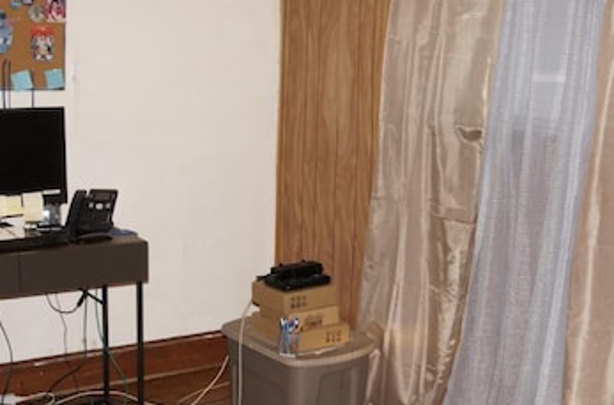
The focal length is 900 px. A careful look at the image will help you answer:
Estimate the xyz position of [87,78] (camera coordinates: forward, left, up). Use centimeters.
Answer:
(405, 99, 56)

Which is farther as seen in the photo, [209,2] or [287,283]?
[209,2]

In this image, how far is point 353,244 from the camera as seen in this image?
13.6 feet

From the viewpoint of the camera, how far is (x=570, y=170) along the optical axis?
10.0 feet

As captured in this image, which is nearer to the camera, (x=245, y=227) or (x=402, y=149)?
(x=402, y=149)

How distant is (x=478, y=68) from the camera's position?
339cm

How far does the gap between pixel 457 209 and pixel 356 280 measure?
0.82 metres

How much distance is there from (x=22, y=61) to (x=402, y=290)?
1.89 m

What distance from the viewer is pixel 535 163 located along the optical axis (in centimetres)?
319

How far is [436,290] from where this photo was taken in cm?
359

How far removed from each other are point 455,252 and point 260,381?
0.95 meters

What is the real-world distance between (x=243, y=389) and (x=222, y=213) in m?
1.06

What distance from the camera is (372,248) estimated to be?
3.85 m

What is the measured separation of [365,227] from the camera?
4.07 metres

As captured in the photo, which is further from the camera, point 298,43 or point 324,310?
point 298,43

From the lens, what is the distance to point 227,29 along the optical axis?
4.41 meters

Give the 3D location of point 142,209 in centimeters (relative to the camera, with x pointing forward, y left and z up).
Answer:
(429, 79, -3)

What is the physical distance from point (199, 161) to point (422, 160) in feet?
4.22

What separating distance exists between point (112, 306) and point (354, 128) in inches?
56.0

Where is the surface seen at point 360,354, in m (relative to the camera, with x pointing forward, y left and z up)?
(3.61, -0.21, -0.61)

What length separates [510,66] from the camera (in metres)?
3.26
